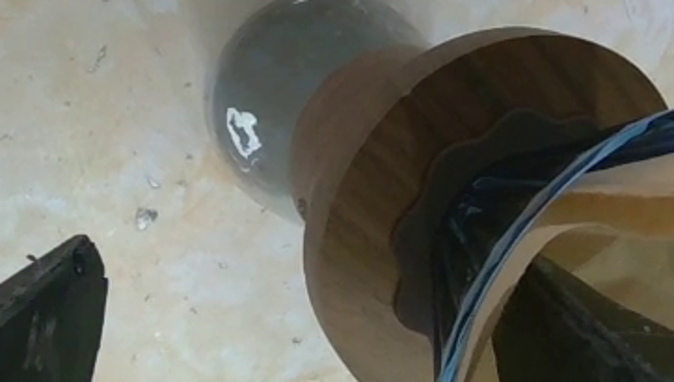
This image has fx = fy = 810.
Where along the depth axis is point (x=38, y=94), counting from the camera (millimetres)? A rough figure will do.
281 millimetres
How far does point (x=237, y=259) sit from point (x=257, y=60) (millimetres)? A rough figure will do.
83 millimetres
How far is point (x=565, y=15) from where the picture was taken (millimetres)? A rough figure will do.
347 millimetres
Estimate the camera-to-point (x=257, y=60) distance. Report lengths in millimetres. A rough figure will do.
304 millimetres
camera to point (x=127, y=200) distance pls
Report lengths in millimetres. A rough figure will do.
306 millimetres
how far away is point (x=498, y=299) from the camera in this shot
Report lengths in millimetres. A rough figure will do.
130 millimetres
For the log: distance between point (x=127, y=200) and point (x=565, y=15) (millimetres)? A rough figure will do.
199 millimetres
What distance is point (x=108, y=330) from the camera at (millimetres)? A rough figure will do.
322 millimetres
